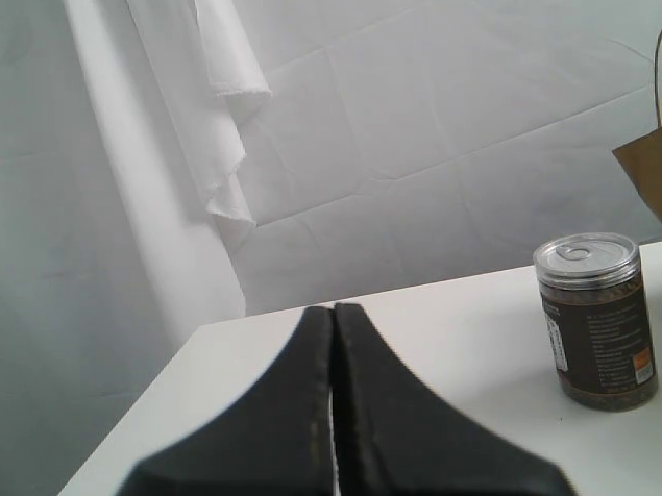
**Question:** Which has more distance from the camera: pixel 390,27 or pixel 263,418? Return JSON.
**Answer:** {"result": "pixel 390,27"}

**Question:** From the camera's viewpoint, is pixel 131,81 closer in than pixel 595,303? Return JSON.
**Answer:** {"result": false}

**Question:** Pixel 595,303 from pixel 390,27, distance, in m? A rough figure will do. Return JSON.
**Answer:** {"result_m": 0.50}

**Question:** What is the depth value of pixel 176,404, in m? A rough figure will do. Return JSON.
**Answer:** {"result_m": 0.60}

